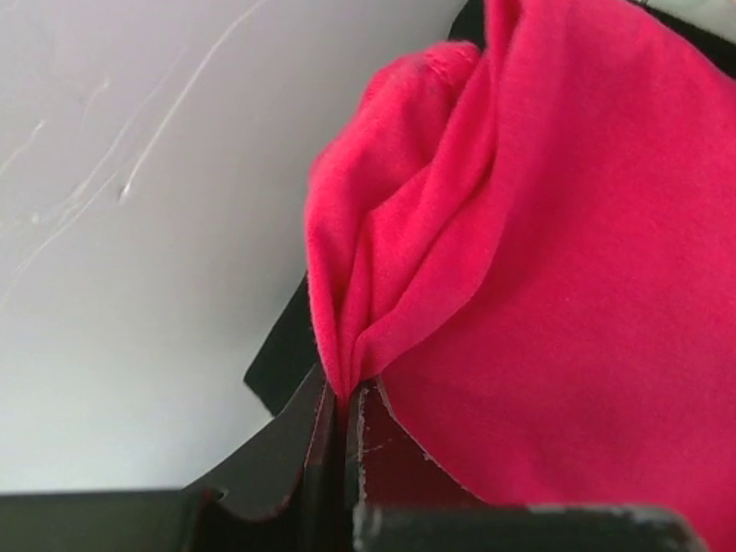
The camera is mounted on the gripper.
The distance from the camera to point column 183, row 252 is 20.8 cm.
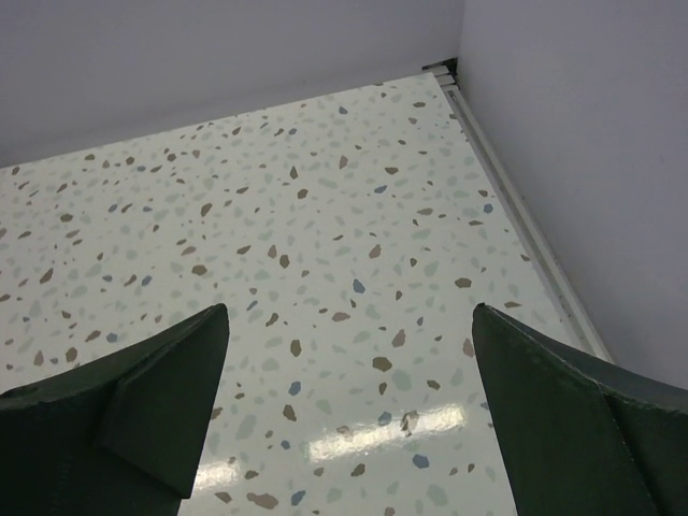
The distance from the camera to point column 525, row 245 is 52.1 cm.
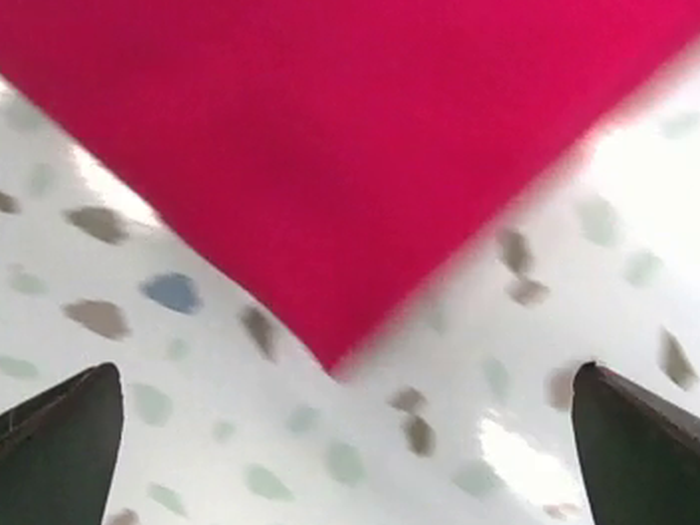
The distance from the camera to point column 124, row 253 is 25.0 cm.
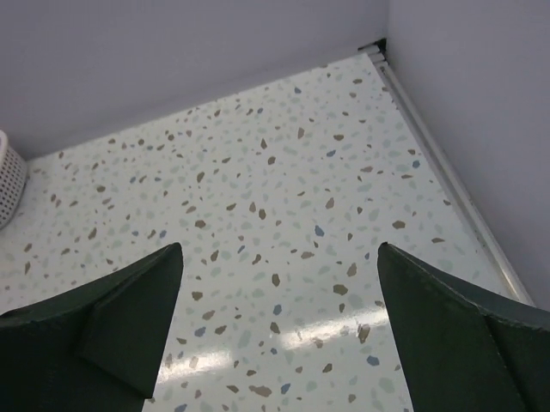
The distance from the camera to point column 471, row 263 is 47.0 cm.
